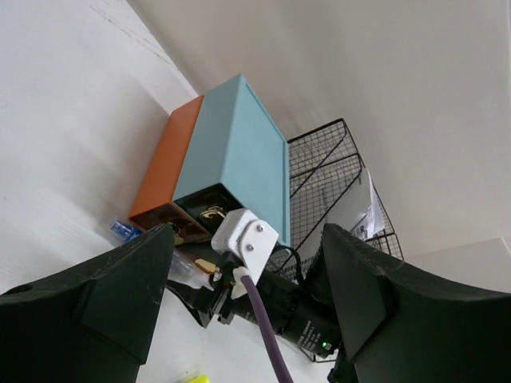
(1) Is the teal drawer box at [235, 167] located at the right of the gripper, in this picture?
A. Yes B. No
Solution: B
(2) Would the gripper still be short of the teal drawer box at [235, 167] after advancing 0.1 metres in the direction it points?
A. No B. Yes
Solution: B
